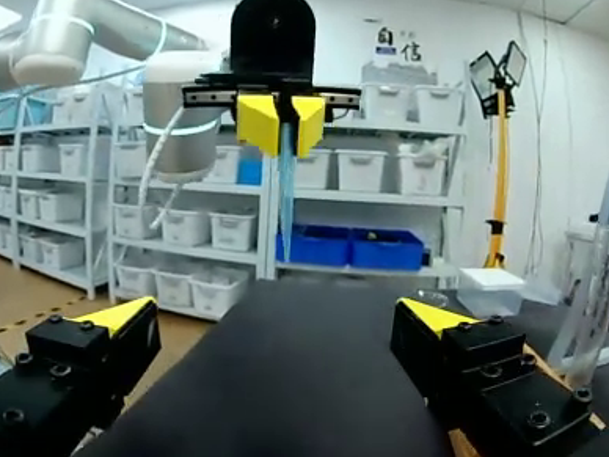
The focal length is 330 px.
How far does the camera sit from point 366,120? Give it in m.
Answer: 1.801 m
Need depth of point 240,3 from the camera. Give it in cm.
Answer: 20.4 cm
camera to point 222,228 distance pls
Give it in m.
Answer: 2.038 m
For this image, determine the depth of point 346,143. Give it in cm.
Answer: 225.1 cm
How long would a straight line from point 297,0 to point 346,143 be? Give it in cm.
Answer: 210.7 cm
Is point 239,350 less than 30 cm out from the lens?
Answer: no
